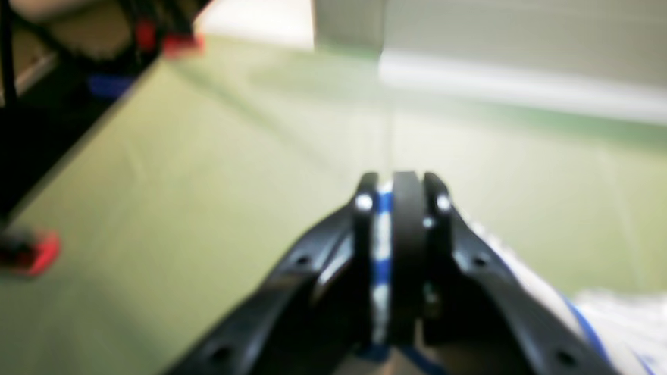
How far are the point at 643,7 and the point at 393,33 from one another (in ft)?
1.022

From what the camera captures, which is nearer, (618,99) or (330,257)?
(330,257)

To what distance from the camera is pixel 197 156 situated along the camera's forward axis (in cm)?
47.5

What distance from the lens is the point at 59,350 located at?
322 mm

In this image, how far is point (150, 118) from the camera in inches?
20.97

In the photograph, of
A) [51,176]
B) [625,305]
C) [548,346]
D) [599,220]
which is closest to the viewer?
[548,346]

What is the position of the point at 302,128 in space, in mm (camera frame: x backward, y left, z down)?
(-500, 33, -68)

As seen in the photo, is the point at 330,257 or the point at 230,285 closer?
the point at 330,257

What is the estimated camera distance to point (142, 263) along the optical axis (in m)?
0.375

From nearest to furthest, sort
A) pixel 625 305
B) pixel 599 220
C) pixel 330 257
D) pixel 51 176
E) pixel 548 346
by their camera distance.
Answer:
pixel 548 346 < pixel 330 257 < pixel 625 305 < pixel 599 220 < pixel 51 176

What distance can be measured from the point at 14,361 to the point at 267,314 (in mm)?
347

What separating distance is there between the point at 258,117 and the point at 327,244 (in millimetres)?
448

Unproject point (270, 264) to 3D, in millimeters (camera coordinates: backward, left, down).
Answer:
(-361, 52, 67)

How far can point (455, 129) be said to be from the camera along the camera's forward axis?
47.9cm

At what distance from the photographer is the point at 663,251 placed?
0.331 meters

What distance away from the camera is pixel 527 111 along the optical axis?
0.499m

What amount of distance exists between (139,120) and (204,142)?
97 mm

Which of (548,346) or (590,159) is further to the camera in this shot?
(590,159)

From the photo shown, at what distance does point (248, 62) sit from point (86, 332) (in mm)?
414

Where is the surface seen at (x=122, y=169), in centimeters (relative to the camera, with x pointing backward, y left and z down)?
(-46.8, 21.7, -1.7)

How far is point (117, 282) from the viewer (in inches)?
14.26

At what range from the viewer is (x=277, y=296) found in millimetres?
75

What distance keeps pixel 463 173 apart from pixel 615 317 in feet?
0.651
